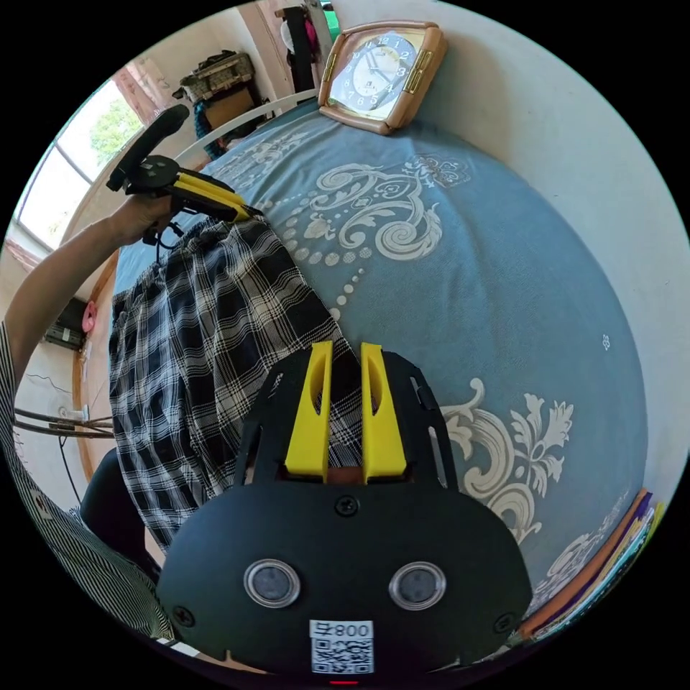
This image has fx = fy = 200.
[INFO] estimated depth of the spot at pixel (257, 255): 25.6 cm
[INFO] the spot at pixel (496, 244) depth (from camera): 22.0 cm
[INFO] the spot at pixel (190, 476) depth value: 20.7 cm
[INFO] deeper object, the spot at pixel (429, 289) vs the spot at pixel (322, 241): the spot at pixel (322, 241)
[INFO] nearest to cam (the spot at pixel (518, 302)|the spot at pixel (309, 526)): the spot at pixel (309, 526)
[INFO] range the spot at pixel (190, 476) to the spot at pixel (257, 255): 33.3 cm
